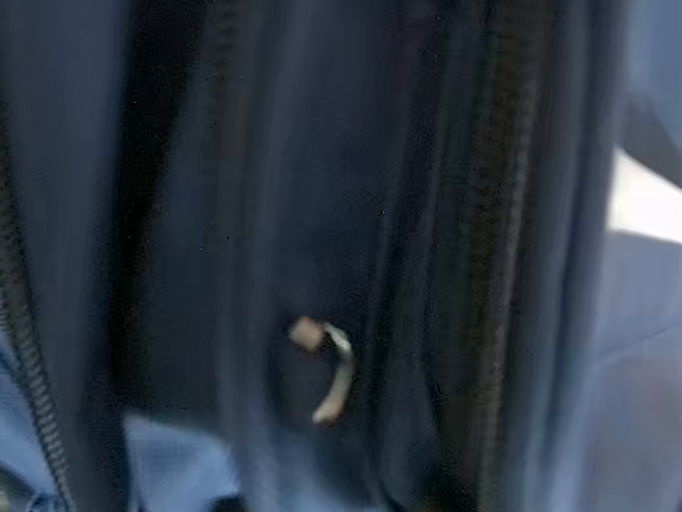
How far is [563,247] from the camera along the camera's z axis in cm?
8.4

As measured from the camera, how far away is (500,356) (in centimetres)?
8.9

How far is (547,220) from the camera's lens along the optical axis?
0.082m

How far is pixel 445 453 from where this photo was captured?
9.6 cm

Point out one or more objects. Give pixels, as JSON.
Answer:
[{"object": "small metal ring", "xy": [324, 369]}]
